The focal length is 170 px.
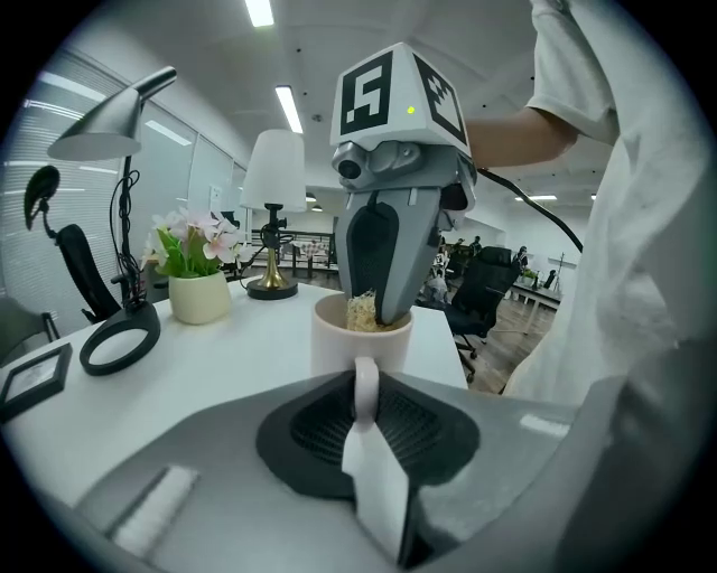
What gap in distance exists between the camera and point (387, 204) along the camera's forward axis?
4.55 inches

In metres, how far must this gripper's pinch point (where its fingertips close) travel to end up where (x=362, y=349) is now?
0.013

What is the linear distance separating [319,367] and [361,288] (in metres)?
0.074

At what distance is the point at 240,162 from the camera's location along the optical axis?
7.698ft

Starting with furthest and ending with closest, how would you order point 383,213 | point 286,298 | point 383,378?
point 286,298 → point 383,213 → point 383,378

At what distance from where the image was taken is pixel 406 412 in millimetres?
68

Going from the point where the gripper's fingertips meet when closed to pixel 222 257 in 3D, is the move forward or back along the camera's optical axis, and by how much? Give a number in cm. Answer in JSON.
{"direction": "forward", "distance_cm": 11.3}

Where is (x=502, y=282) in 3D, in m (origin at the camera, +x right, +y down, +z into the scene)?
(1.043, -0.039, 1.033)

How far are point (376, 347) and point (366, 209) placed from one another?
0.109 meters

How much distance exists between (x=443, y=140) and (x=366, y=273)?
115 millimetres

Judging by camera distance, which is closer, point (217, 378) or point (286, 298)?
point (217, 378)

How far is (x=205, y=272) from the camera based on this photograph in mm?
227

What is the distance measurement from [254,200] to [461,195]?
0.358 metres

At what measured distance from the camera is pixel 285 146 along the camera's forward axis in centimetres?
27.4

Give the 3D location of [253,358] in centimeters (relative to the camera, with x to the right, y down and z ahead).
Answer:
(-13.1, 8.7, 17.7)

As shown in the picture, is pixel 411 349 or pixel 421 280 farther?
pixel 411 349

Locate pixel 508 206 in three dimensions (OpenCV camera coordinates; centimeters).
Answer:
(409.6, -227.6, 354.8)

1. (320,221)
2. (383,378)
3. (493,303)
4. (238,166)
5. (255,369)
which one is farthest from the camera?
(320,221)

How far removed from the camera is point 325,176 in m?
3.281

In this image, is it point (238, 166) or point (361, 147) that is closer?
point (361, 147)

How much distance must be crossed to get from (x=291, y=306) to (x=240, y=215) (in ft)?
12.099

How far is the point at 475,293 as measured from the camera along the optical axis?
1.246m

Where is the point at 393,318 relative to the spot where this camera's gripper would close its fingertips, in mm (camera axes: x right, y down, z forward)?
(15, -32, 6)

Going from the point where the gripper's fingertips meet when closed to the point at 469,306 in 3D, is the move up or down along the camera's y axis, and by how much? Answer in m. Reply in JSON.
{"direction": "down", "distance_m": 0.105}

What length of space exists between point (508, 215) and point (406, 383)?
5.824 m

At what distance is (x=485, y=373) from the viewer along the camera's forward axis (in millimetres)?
1207

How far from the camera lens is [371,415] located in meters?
0.095
